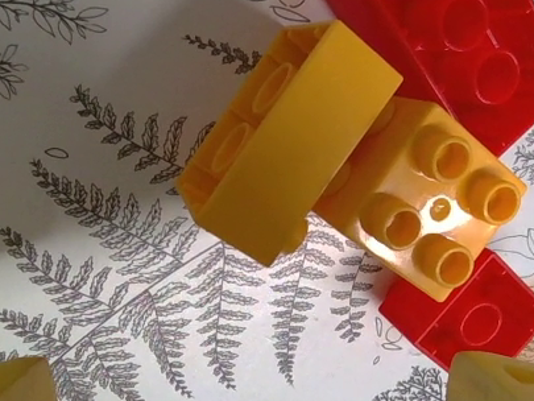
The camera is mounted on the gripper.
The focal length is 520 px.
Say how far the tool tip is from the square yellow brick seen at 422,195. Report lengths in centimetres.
4.8 cm
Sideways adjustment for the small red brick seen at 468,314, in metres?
0.058 m to the right
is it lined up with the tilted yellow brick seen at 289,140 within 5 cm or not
yes
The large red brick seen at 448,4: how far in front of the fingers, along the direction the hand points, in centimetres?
4.9 cm
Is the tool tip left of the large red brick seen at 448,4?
yes
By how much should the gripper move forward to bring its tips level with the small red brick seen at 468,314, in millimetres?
38 mm
